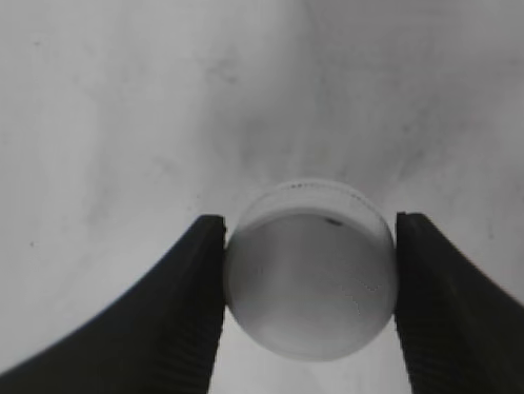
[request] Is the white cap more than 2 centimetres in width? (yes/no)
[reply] Yes.
